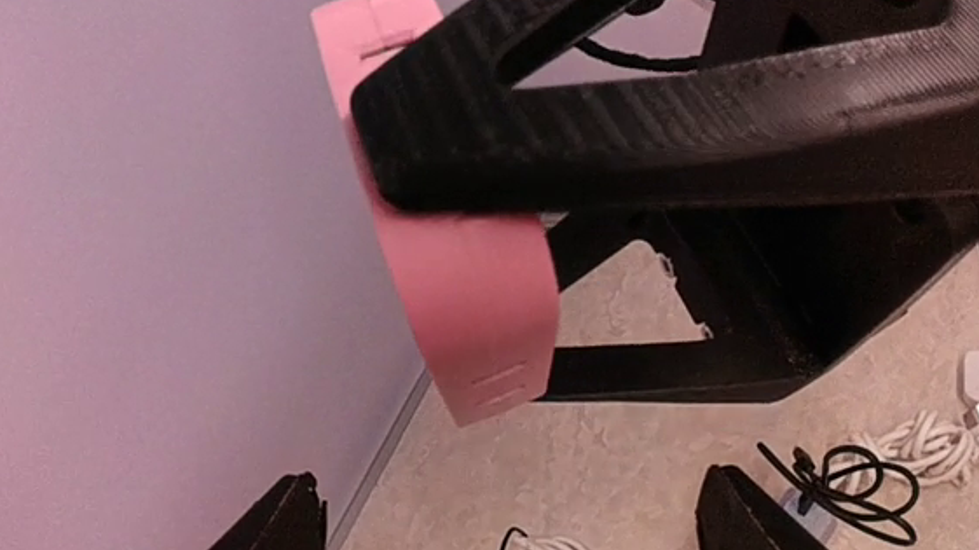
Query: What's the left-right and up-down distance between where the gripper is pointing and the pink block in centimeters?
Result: 0.4 left, 5.4 up
